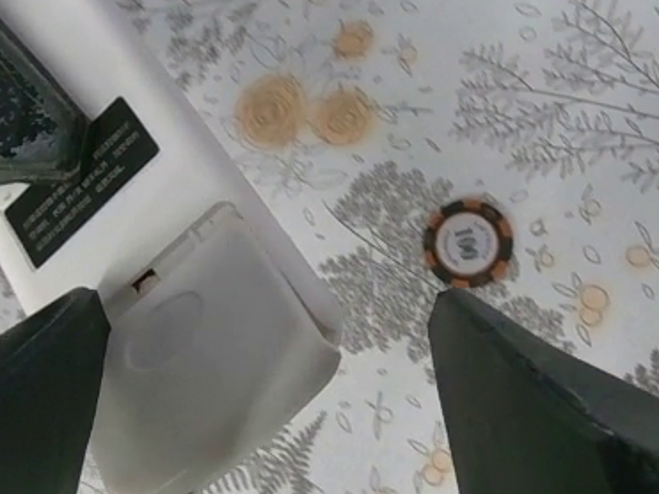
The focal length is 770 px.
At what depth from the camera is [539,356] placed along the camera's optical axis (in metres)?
0.109

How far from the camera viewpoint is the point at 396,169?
0.364 meters

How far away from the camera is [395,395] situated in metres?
0.356

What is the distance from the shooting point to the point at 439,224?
0.351 m

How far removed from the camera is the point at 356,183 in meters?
0.371

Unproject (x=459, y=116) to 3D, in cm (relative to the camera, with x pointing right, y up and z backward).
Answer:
(5.9, 6.0, -35.4)

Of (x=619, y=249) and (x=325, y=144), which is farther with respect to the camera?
(x=325, y=144)

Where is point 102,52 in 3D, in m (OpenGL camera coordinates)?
(-0.048, 0.041, -0.159)

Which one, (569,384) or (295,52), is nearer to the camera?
(569,384)

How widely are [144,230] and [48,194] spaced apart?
26 millimetres

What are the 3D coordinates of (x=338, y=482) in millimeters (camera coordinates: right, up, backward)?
(4, -109, -363)

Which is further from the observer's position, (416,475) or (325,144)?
(325,144)

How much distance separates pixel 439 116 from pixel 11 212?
237 millimetres

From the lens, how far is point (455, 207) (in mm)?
349

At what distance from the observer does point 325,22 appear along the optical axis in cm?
38.4

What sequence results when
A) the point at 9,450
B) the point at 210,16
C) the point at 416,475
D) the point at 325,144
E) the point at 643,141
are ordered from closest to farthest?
the point at 9,450 < the point at 643,141 < the point at 416,475 < the point at 325,144 < the point at 210,16

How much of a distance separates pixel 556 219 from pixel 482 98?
0.209ft

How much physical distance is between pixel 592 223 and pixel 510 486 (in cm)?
24.3

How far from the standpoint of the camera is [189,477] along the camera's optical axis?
137 millimetres

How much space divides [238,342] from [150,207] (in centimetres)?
3.3

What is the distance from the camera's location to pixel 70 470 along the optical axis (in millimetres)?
123

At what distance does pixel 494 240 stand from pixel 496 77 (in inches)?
2.91

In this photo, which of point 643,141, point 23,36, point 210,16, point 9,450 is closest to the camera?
point 9,450
